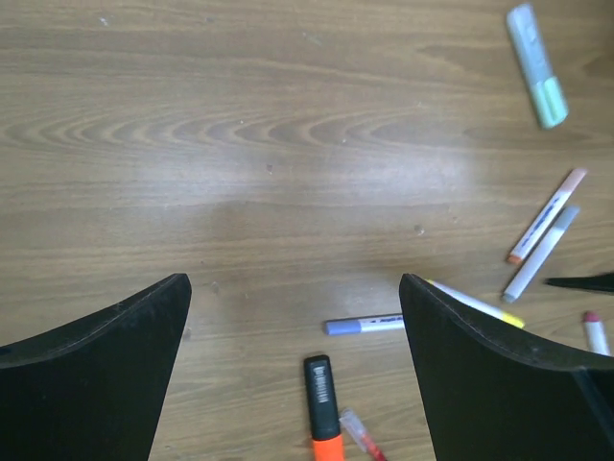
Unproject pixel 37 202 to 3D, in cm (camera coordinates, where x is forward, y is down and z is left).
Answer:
(28.3, -2.5, 20.7)

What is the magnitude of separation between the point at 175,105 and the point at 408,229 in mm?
231

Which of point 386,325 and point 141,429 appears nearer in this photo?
point 141,429

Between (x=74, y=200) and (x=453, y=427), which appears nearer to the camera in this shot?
(x=453, y=427)

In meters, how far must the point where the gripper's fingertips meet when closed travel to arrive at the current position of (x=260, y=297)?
0.186

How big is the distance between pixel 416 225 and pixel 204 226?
19.4cm

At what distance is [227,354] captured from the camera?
32.5 centimetres

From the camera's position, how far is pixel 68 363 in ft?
0.248

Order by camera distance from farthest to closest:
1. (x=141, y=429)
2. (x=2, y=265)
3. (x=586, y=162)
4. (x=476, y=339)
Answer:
1. (x=586, y=162)
2. (x=2, y=265)
3. (x=141, y=429)
4. (x=476, y=339)

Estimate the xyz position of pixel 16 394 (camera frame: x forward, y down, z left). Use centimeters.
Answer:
(6.3, 2.7, 4.9)

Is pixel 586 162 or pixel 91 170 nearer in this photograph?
pixel 91 170

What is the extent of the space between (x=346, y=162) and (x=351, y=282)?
109mm

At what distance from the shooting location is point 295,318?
33.6cm

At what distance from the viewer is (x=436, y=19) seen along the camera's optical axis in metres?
0.346

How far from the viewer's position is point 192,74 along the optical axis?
0.301 meters

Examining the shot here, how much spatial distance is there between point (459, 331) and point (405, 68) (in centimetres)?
31.0

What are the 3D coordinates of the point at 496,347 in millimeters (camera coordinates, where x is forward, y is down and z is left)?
(77, 23, -39)

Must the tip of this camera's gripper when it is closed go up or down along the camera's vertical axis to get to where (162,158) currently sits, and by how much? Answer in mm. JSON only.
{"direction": "up", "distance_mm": 80}

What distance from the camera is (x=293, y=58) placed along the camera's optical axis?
31.8 cm

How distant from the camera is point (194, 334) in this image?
1.042 feet

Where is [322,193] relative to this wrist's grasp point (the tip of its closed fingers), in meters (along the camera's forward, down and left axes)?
(0.184, -0.055, -0.018)

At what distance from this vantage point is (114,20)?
0.285 m

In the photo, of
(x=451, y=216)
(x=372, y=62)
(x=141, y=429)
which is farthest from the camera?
(x=451, y=216)

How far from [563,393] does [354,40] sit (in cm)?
33.7

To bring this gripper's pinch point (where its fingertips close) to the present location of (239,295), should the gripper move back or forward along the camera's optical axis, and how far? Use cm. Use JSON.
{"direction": "forward", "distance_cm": 17.4}

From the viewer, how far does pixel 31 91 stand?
0.277 meters
